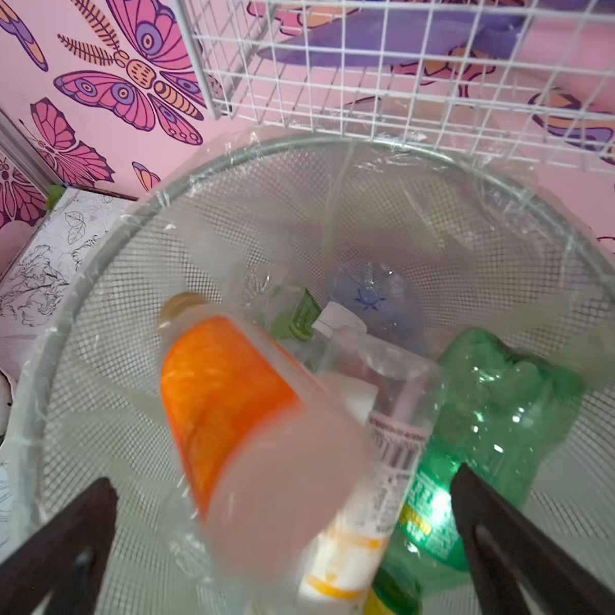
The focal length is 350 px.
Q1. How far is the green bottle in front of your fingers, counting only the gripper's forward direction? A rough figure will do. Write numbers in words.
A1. Six centimetres

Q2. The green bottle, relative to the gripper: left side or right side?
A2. Right

